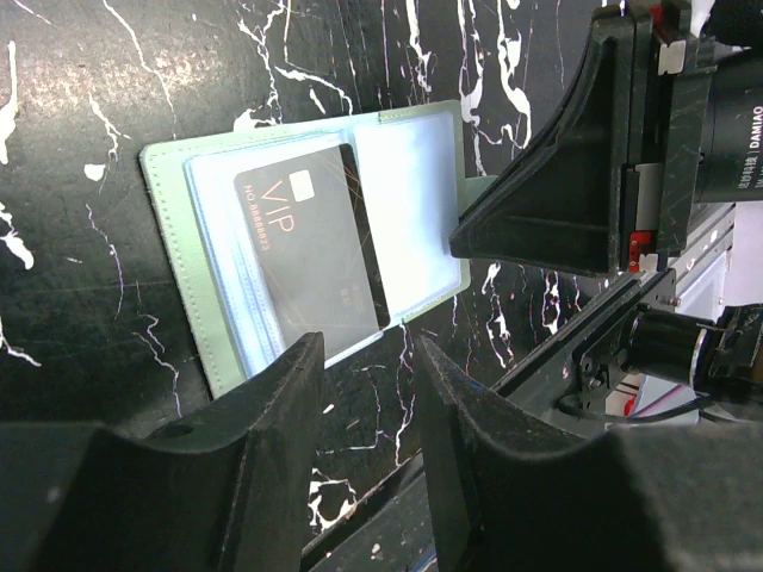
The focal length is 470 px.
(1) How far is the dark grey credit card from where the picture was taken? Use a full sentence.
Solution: The depth of the dark grey credit card is 18.4 centimetres.
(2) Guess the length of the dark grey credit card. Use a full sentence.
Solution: Measured end to end, the dark grey credit card is approximately 8.6 centimetres.
